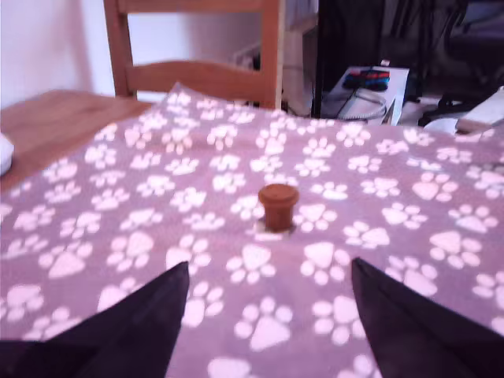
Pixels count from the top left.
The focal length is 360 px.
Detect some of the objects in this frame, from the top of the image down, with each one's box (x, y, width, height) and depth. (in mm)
wooden chair: [104, 0, 180, 109]; 581 mm
black office chair: [418, 0, 86, 126]; 1796 mm
white cable: [338, 88, 49, 32]; 1403 mm
small brown wooden knob: [258, 183, 41, 49]; 253 mm

